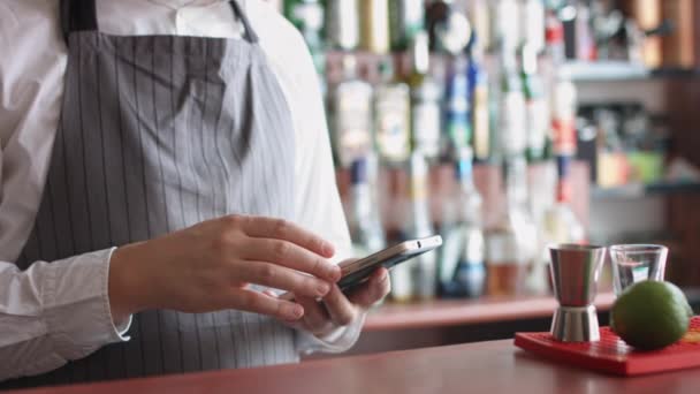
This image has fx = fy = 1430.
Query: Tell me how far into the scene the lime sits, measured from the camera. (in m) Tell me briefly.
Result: Around 1.10 meters.
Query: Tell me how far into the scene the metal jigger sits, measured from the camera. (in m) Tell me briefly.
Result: Around 1.15 meters.
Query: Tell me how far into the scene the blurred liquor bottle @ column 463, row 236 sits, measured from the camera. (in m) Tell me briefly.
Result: Around 2.35 meters.
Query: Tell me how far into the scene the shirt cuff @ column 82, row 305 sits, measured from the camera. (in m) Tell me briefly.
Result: Around 1.16 meters.
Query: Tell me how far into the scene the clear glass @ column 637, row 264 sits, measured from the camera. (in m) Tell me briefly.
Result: Around 1.16 meters.
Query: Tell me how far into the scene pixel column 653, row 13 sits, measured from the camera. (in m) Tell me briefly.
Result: Around 2.70 meters.
